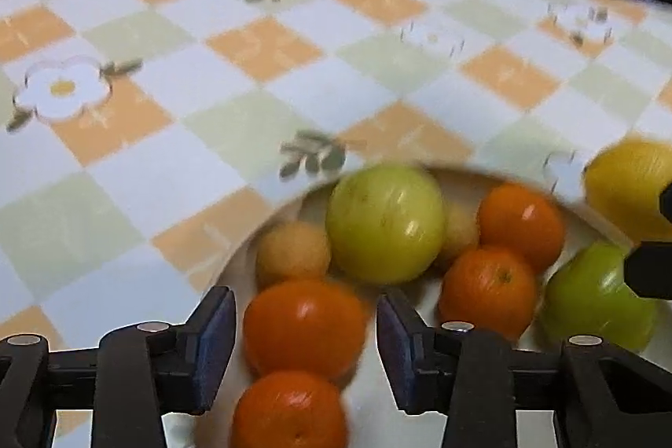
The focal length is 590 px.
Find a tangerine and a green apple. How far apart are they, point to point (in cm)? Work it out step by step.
Tangerine: pixel (290, 416), depth ≈ 16.3 cm
Green apple: pixel (386, 211), depth ≈ 21.2 cm
Gap in the image plane ≈ 6.6 cm
Depth gap = 21.2 - 16.3 = 4.9 cm
Straight-line distance = sqrt(gap in the image plane^2 + depth gap^2) = sqrt(6.6^2 + 4.9^2) = 8.2 cm
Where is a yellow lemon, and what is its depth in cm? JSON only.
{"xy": [626, 179], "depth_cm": 24.8}
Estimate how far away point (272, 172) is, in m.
0.284
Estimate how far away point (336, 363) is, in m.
0.190
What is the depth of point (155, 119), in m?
0.302
